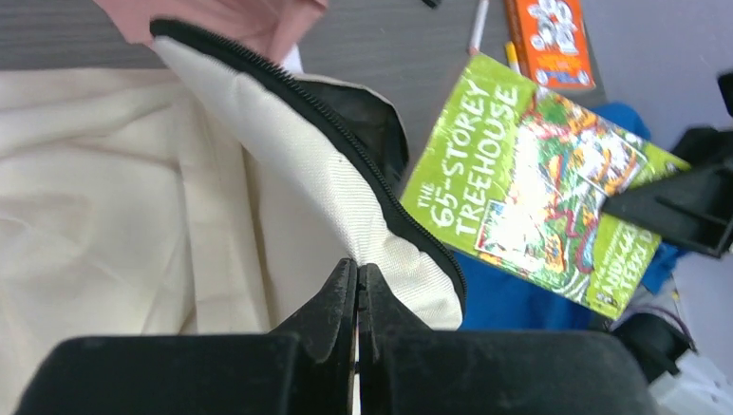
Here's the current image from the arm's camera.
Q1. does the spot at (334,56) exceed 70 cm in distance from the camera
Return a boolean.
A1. false

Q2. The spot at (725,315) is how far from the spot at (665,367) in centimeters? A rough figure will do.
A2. 38

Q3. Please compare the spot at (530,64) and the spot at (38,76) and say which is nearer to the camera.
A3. spot at (38,76)

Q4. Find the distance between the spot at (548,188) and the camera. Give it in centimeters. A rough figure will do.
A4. 29

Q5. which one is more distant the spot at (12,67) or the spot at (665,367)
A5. spot at (665,367)

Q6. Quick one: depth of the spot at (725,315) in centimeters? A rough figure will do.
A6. 69

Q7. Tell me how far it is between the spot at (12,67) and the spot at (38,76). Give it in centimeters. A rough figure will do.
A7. 4

